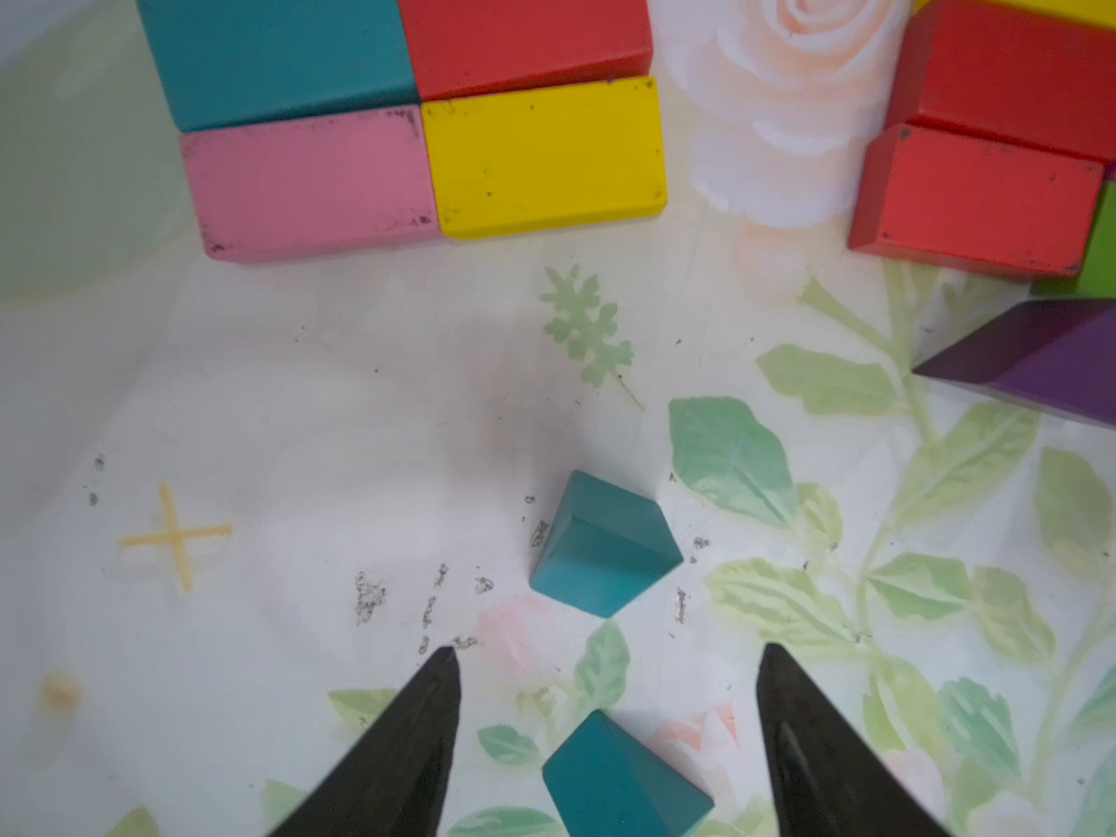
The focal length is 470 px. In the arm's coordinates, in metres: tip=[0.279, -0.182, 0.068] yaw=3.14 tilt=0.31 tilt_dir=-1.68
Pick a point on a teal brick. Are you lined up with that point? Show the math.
Teal brick: at (612, 549)
Going straight down, the gripper lands at: (610, 577)
Error right in the picture ≈ 0.000 m
Error up in the picture ≈ 0.010 m
Picture right, in the arm's axes = (cos(yaw), sin(yaw)) = (cos(3.14), sin(3.14)) = (-1.000, 0.002)
Picture up, in the arm's axes = (-sin(yaw), cos(yaw)) = (-0.002, -1.000)
Move = error right * picture right + error up * picture up = 0.000 * (-1.000, 0.002) + 0.010 * (-0.002, -1.000) = (0.000, -0.010) m
Target = tip + move = (0.279, -0.182) + (0.000, -0.010) = (0.279, -0.192) m
Length of the move = sqrt(0.000^2 + (-0.010)^2) = 0.010 m
Lined up (within 0.02 m)? 0.010 < 0.02, so yes
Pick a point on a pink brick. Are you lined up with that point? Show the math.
Pink brick: at (313, 185)
Going straight down, the gripper lands at: (610, 577)
Error right in the picture ≈ -0.074 m
Error up in the picture ≈ 0.099 m
Picture right, in the arm's axes = (cos(yaw), sin(yaw)) = (cos(3.14), sin(3.14)) = (-1.000, 0.002)
Picture up, in the arm's axes = (-sin(yaw), cos(yaw)) = (-0.002, -1.000)
Move = error right * picture right + error up * picture up = -0.074 * (-1.000, 0.002) + 0.099 * (-0.002, -1.000) = (0.074, -0.099) m
Target = tip + move = (0.279, -0.182) + (0.074, -0.099) = (0.353, -0.281) m
Length of the move = sqrt(0.074^2 + (-0.099)^2) = 0.124 m
Lined up (within 0.02 m)? 0.124 >= 0.02, so no
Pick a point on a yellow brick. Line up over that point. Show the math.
Yellow brick: at (542, 159)
Going straight down, the gripper lands at: (610, 577)
Error right in the picture ≈ -0.016 m
Error up in the picture ≈ 0.105 m
Picture right, in the arm's axes = (cos(yaw), sin(yaw)) = (cos(3.14), sin(3.14)) = (-1.000, 0.002)
Picture up, in the arm's axes = (-sin(yaw), cos(yaw)) = (-0.002, -1.000)
Move = error right * picture right + error up * picture up = -0.016 * (-1.000, 0.002) + 0.105 * (-0.002, -1.000) = (0.016, -0.105) m
Target = tip + move = (0.279, -0.182) + (0.016, -0.105) = (0.295, -0.287) m
Length of the move = sqrt(0.016^2 + (-0.105)^2) = 0.106 m
Lined up already (within 0.02 m)? 0.106 >= 0.02, so no
